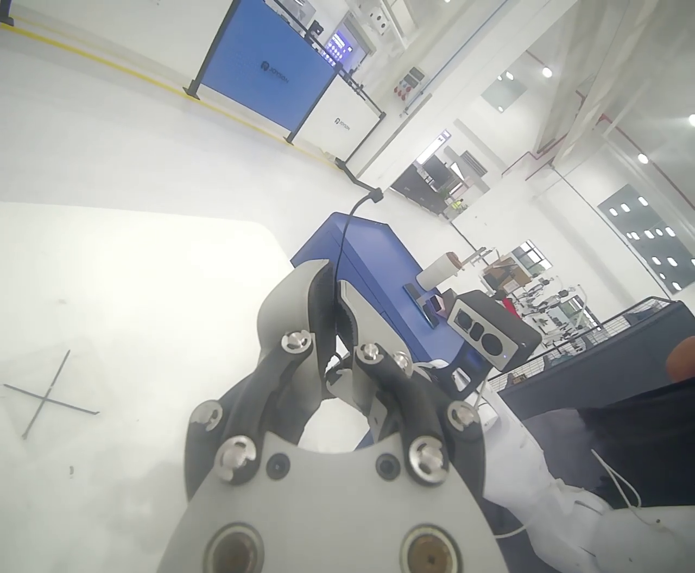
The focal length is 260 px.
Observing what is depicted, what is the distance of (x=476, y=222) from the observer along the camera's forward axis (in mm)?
6331

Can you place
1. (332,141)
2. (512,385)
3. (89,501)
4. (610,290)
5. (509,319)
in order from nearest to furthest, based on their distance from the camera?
1. (509,319)
2. (89,501)
3. (512,385)
4. (332,141)
5. (610,290)

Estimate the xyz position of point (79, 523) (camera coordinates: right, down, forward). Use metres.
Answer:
(-0.249, 0.229, 0.216)

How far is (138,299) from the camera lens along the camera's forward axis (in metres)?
0.388

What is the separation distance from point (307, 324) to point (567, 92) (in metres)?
7.585

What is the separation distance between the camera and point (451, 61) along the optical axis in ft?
11.397

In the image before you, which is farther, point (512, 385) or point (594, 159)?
point (594, 159)

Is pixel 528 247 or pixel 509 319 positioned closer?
pixel 509 319

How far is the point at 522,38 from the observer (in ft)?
10.929

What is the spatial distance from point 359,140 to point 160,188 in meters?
3.573

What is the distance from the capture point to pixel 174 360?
0.372 meters

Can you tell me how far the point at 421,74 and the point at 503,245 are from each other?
425.7 cm

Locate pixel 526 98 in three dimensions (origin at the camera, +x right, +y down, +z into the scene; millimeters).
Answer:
(3923, -3894, 5059)

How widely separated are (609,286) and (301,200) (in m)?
6.573

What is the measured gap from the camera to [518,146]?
18.116 ft

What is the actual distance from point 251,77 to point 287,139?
36.22 inches

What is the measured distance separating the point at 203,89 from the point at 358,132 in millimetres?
2316

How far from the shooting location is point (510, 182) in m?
5.964

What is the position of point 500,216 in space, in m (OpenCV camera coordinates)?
(3.915, -1.677, 6.129)

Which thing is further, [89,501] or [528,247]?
[528,247]

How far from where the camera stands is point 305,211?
260.5 centimetres

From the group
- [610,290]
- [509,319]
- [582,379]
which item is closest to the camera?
[509,319]

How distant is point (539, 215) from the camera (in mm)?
5789
